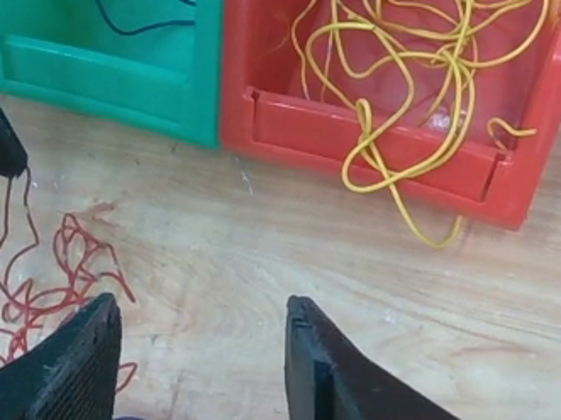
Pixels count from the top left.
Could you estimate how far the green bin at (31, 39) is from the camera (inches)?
12.3 inches from the camera.
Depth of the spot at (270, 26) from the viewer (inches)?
Looks like 11.0 inches.
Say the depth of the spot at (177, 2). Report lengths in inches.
Looks like 13.9 inches.
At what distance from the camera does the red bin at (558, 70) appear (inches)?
Close to 9.1 inches.
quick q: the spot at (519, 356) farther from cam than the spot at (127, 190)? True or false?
false
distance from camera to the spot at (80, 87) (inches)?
12.1 inches or so.
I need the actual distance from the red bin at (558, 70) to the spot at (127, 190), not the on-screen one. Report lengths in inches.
It's about 7.4 inches.
